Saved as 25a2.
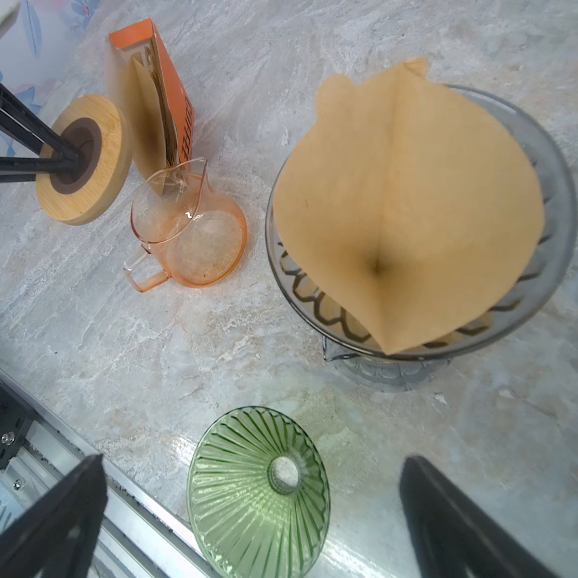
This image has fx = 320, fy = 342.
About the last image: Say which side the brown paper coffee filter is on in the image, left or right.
right
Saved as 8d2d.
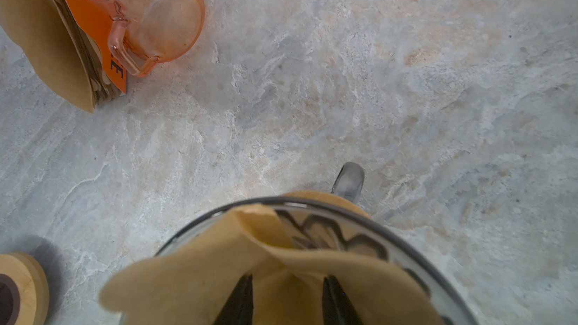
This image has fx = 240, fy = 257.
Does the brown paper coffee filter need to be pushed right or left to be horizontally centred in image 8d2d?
right
